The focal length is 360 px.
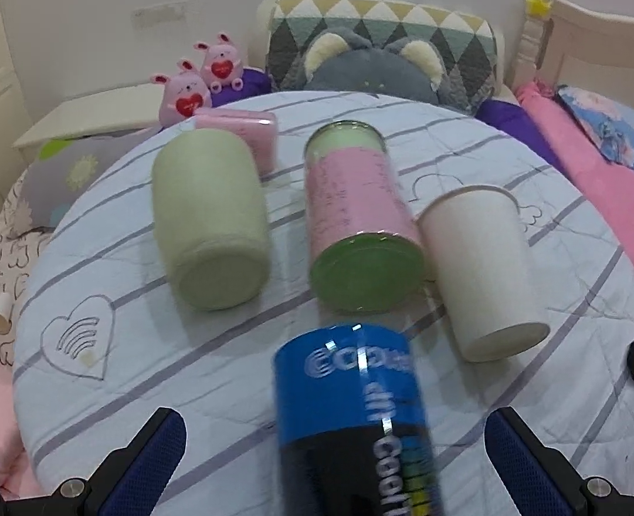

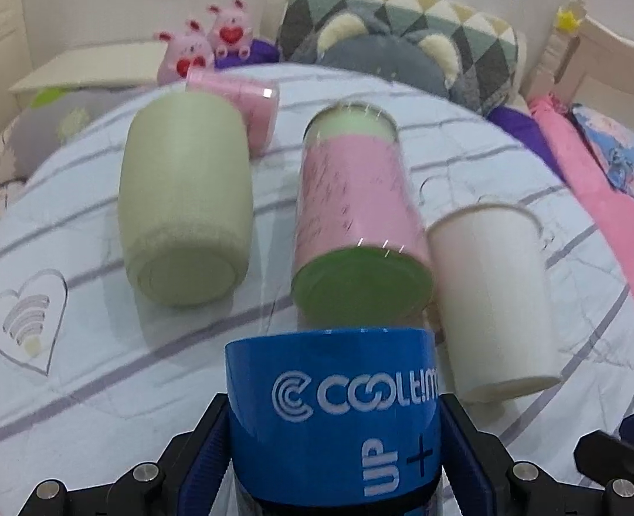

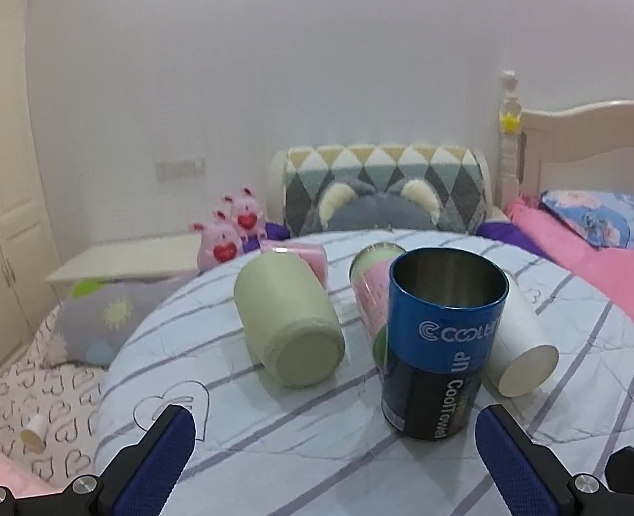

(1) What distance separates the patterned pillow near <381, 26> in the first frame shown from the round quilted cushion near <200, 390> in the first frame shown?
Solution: 1042 mm
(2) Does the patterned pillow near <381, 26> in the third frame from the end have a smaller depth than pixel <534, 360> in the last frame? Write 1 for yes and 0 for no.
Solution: 0
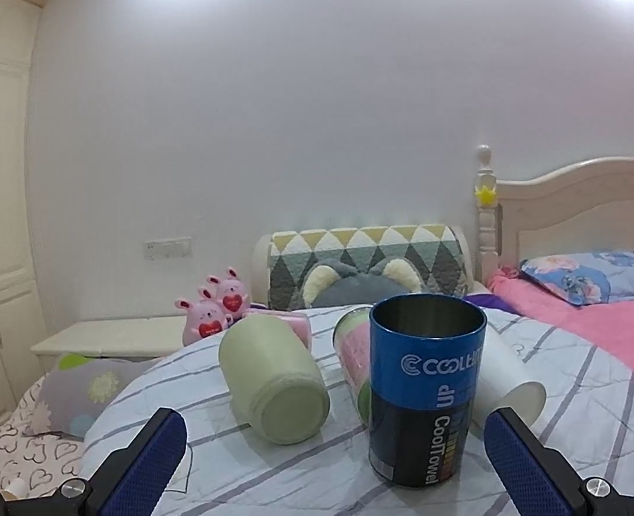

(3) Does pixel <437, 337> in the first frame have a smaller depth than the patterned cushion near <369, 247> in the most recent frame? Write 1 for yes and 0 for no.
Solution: 1
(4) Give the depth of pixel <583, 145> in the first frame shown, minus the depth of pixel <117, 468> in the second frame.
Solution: 625 mm
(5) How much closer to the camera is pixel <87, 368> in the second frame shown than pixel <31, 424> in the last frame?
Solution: 709 mm
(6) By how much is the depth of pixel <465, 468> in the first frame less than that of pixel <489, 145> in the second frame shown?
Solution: 199 mm
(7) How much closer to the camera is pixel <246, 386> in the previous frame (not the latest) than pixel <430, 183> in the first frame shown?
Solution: 48 mm
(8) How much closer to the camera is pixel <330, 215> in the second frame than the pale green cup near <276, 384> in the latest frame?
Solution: 75 mm
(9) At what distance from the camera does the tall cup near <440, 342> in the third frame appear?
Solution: 167 mm
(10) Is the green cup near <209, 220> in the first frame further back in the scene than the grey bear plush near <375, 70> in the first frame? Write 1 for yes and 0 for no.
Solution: 0
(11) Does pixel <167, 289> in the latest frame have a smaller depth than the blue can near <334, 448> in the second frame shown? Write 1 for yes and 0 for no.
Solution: 0
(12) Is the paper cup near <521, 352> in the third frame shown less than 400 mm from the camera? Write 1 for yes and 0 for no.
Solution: 1
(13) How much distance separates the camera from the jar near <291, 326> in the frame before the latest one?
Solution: 243 mm
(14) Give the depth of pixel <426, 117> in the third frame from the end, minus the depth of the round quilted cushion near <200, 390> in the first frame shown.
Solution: 184 mm
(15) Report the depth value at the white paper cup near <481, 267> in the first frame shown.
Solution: 174 mm
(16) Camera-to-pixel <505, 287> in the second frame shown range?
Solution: 145 mm
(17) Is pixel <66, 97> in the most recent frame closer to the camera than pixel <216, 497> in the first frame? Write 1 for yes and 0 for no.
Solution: 0
